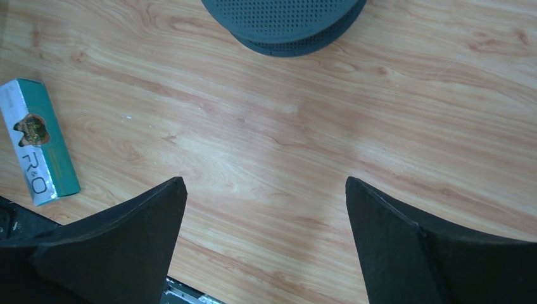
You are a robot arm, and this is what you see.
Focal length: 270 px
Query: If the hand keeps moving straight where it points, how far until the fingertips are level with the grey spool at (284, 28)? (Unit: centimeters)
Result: 18.5
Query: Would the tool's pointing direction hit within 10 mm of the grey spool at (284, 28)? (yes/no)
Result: No.
